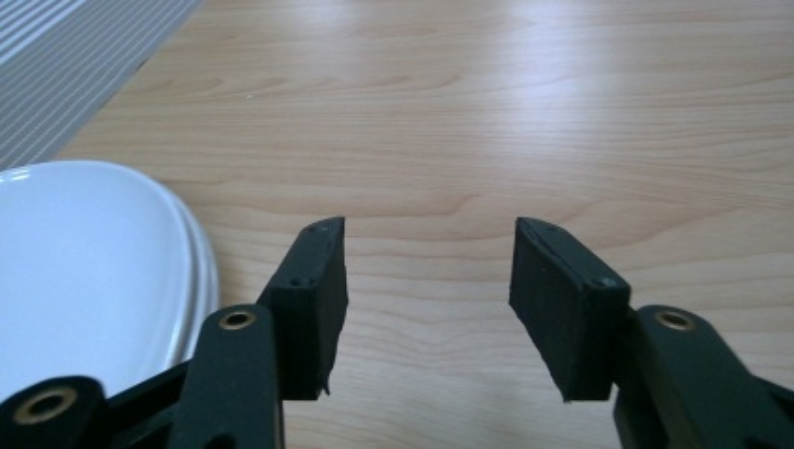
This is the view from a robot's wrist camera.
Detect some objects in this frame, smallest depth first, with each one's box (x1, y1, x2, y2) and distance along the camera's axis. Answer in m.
1. white plate: [172, 195, 219, 361], 0.156 m
2. white plate: [0, 161, 197, 400], 0.184 m

